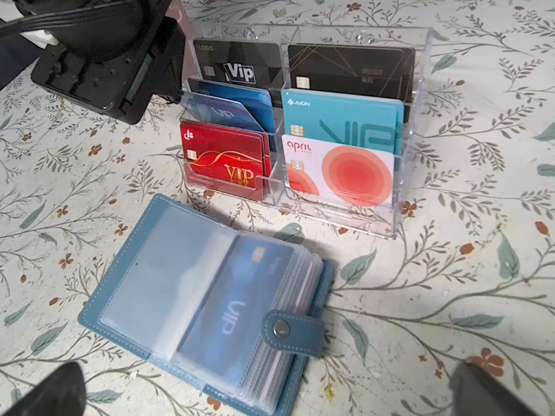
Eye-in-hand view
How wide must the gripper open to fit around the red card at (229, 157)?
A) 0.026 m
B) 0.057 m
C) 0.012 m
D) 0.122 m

B

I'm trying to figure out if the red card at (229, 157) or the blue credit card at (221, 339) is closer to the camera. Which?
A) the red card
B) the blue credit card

B

